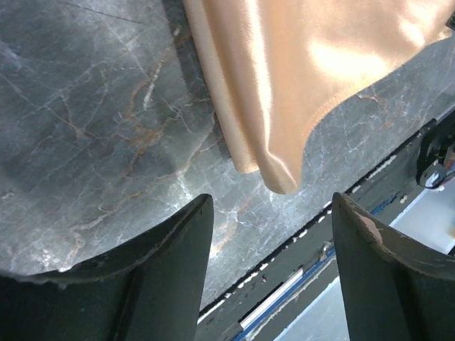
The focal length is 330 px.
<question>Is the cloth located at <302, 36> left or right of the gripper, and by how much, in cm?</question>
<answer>right: 1.6cm</answer>
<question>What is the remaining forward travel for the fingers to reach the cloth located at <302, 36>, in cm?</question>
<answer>approx. 6.9cm</answer>
